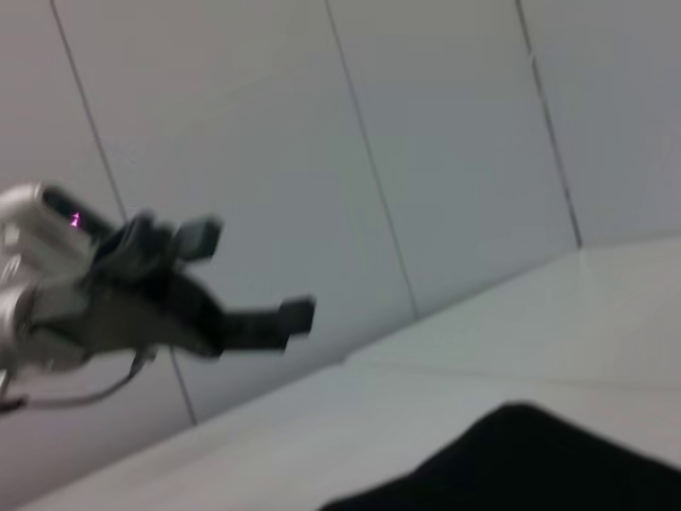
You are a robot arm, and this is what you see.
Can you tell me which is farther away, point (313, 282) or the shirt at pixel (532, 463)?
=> point (313, 282)
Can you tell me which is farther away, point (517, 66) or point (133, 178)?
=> point (517, 66)
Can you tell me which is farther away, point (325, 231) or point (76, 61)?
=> point (325, 231)
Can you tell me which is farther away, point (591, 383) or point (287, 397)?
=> point (287, 397)
